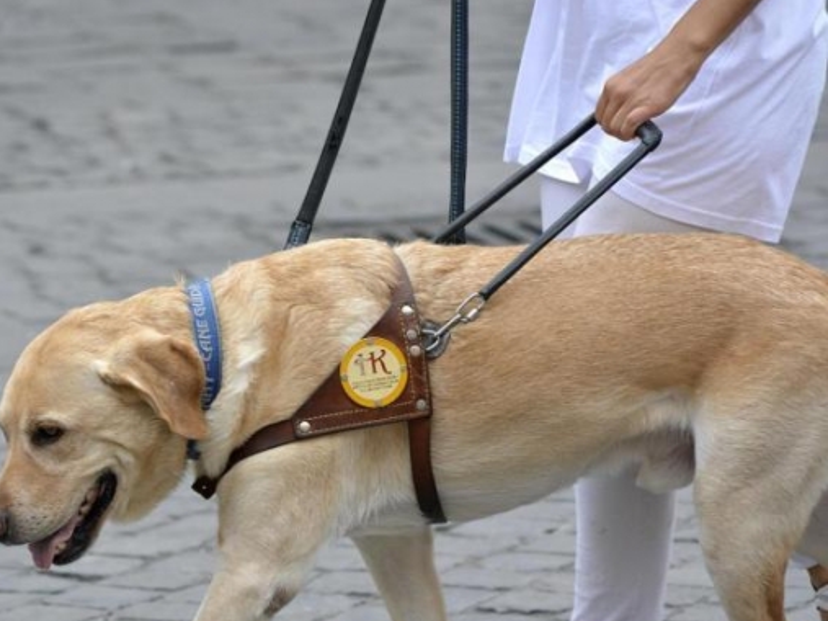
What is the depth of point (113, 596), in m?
10.805
